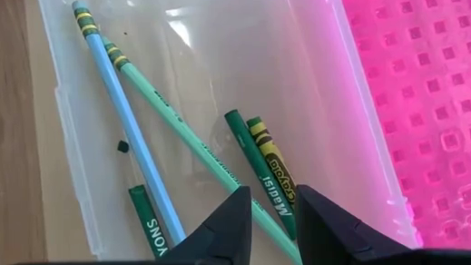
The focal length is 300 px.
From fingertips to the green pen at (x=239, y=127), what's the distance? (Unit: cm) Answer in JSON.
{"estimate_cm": 5.4}
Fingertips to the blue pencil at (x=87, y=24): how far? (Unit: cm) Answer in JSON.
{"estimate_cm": 13.0}
